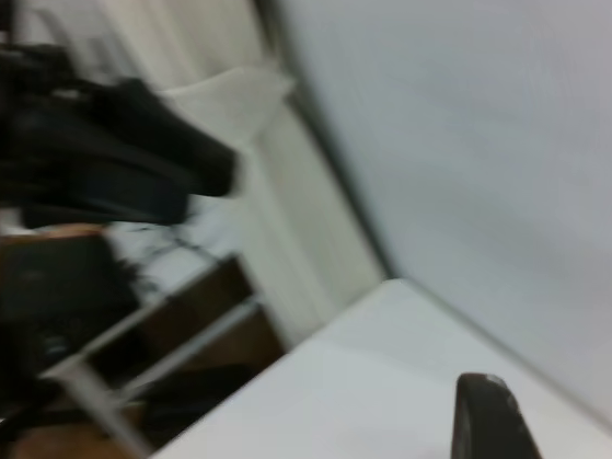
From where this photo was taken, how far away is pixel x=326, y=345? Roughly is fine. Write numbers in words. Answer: Thirty-nine inches.
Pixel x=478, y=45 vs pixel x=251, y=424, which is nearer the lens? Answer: Pixel x=478, y=45.
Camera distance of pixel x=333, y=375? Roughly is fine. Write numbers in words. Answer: Thirty-seven inches.
